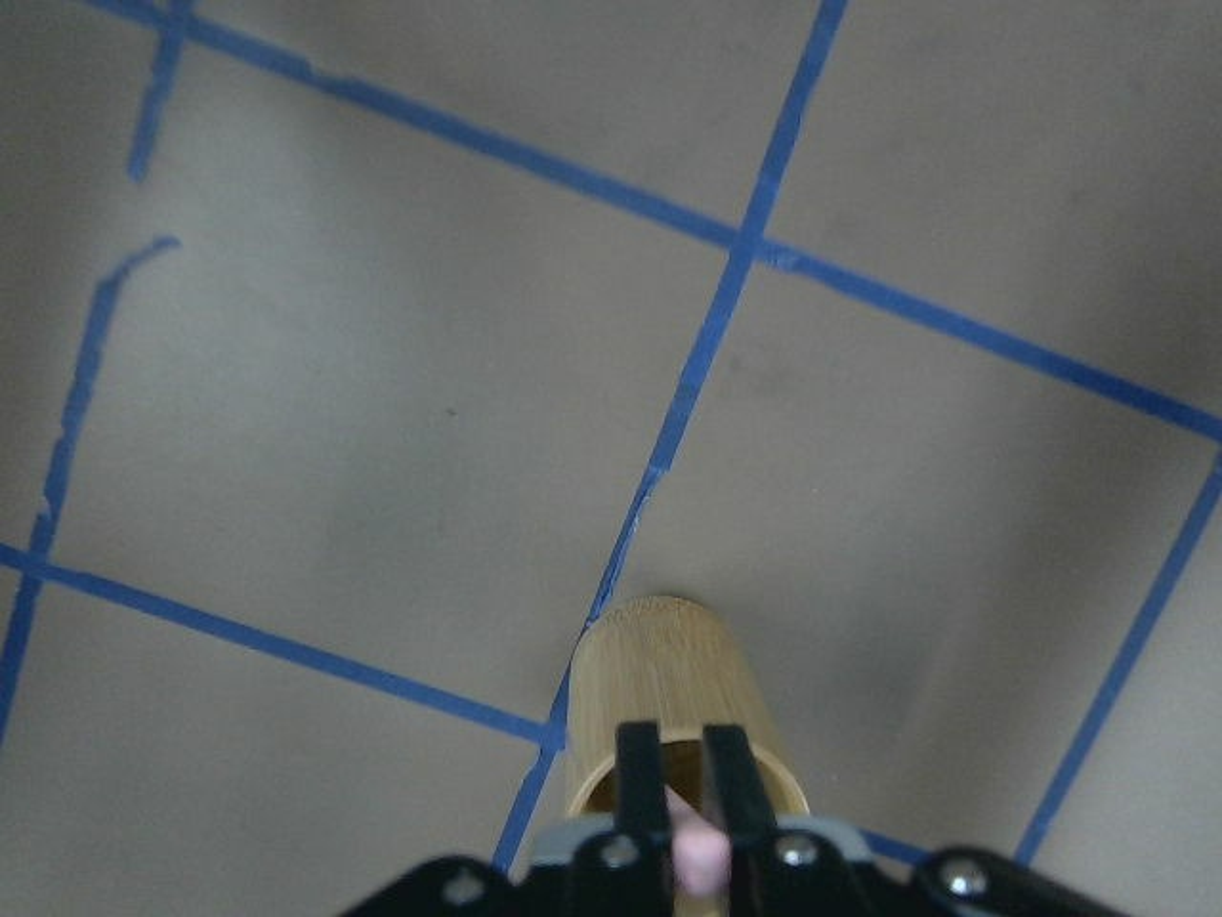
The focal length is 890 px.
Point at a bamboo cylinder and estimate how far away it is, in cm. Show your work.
Position in the image: (659, 658)
Edge pixels: (570, 707), (764, 704)
Span in pixels = √((764 - 570)² + (707 - 704)²) = 194 px
Real span ≈ 7.5 cm
Depth = focal length · real span / span in pixels = 890 · 7.5 / 194 = 34.4 cm
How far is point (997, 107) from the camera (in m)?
0.364
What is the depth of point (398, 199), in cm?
36.7
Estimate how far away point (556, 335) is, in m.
0.379
